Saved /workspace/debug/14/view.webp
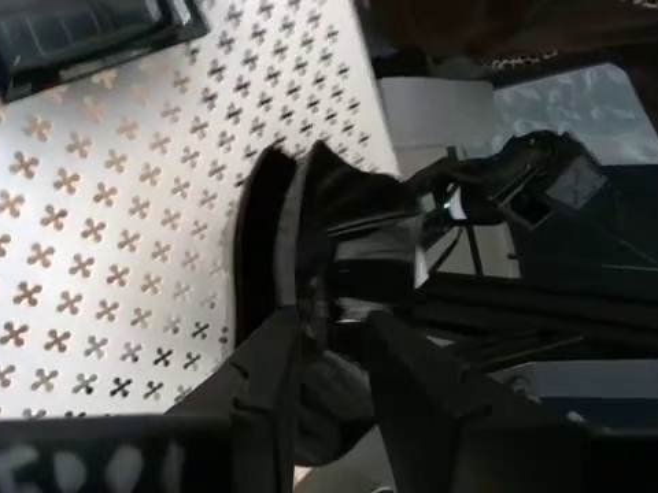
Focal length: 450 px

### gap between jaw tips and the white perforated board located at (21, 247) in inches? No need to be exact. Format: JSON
{"result_in": 3}

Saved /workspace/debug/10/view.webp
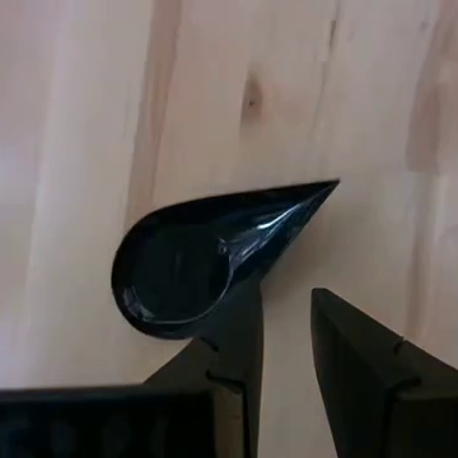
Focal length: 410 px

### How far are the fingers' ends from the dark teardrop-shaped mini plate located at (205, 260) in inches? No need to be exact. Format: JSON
{"result_in": 2}

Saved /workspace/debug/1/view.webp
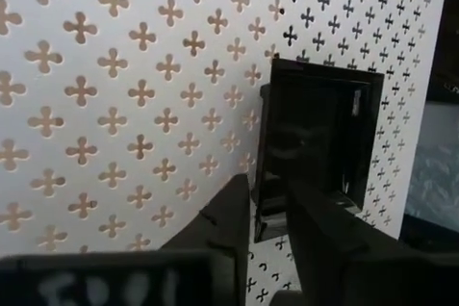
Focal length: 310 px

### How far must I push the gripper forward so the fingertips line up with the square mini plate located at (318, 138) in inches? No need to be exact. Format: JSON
{"result_in": 1}

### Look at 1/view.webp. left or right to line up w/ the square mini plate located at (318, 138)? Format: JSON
{"result": "right"}

